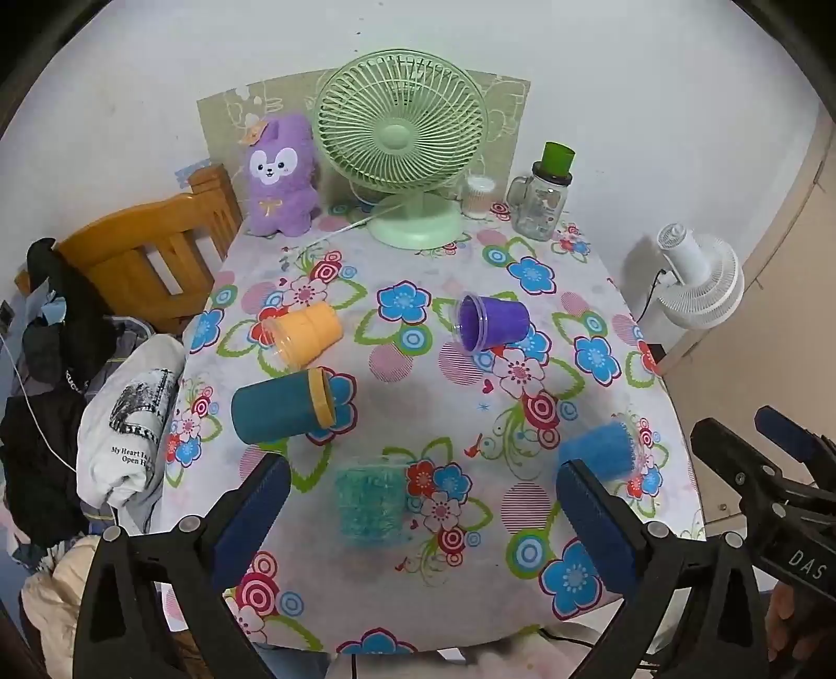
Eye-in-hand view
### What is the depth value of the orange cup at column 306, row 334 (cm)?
Along the camera's viewing axis, the orange cup at column 306, row 334 is 34.5 centimetres out.

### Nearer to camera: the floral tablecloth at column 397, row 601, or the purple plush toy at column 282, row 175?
Weighing the floral tablecloth at column 397, row 601 against the purple plush toy at column 282, row 175 for camera distance, the nearer is the floral tablecloth.

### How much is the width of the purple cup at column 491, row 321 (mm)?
The span of the purple cup at column 491, row 321 from edge to edge is 60 millimetres.

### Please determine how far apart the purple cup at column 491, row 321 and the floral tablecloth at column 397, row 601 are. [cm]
The segment joining the purple cup at column 491, row 321 and the floral tablecloth at column 397, row 601 has a length of 31.8 centimetres.

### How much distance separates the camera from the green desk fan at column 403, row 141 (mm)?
Measured from the camera, the green desk fan at column 403, row 141 is 310 millimetres away.

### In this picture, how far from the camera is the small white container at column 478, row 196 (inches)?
Looking through the camera, the small white container at column 478, row 196 is about 20.8 inches away.

